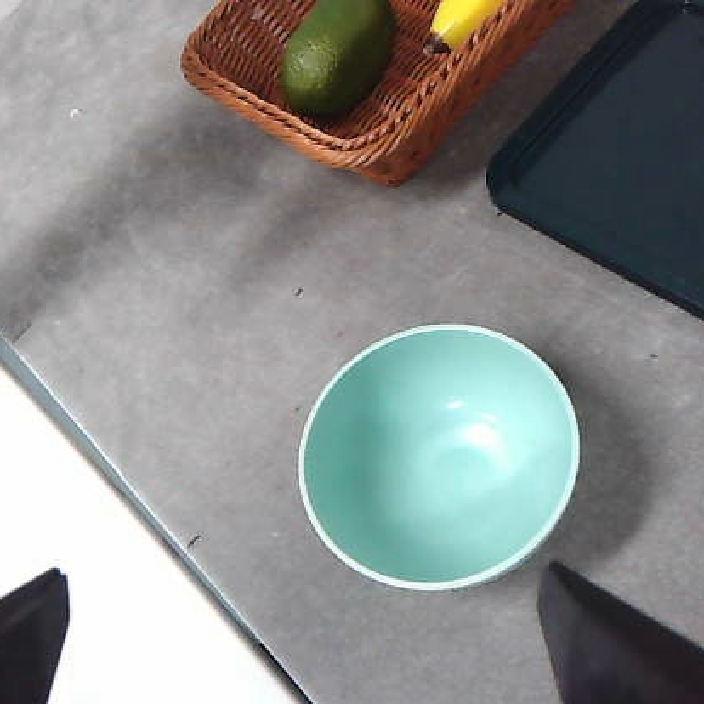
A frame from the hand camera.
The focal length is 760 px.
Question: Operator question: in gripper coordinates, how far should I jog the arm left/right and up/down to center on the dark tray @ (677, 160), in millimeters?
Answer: right 188, up 47

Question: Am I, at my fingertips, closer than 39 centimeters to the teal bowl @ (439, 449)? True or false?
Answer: true

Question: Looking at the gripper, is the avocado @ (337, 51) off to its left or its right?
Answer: right

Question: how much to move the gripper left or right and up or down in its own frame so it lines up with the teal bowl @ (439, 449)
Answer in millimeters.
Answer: right 66, down 83

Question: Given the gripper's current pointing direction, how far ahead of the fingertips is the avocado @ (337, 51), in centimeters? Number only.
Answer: 39.7

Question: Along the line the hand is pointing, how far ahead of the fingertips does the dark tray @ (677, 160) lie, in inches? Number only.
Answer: 11.9

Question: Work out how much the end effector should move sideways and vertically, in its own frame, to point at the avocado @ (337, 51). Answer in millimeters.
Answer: right 20, up 103

